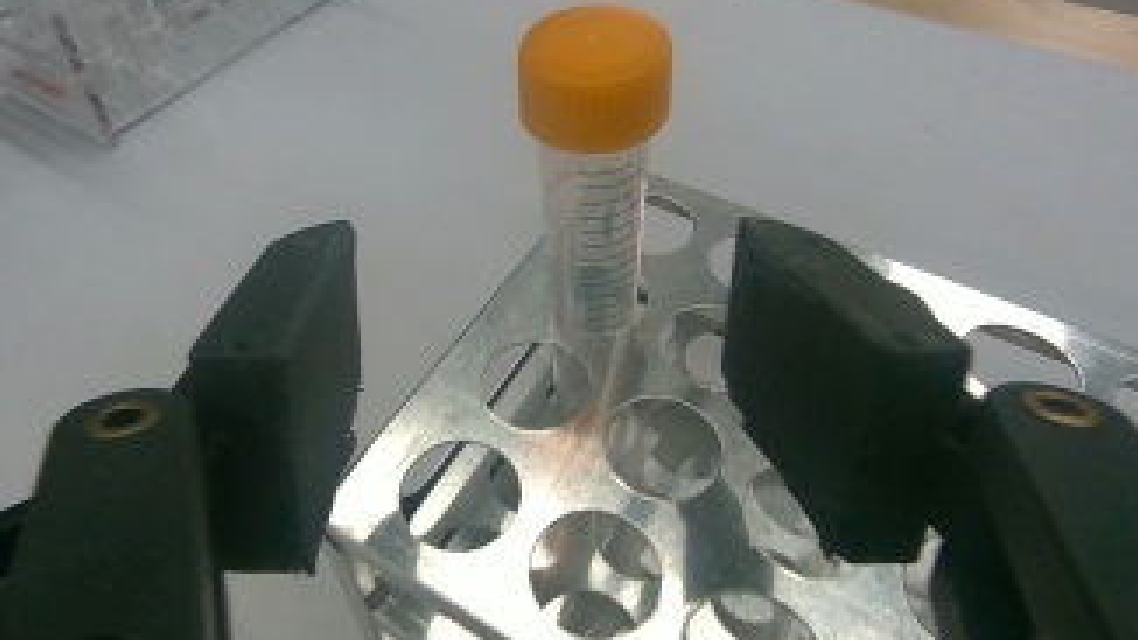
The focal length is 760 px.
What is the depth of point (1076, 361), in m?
0.130
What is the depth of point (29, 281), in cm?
24.9
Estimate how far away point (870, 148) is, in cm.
28.7
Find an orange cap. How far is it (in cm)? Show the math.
Position in the image: (597, 75)
Edges: (519, 78), (670, 78)
Apparent size = 670 - 519 = 151 px
Actual size: about 2.0 cm
Depth = focal length * actual size / apparent size = 760 * 2.0 / 151 = 10.1 cm
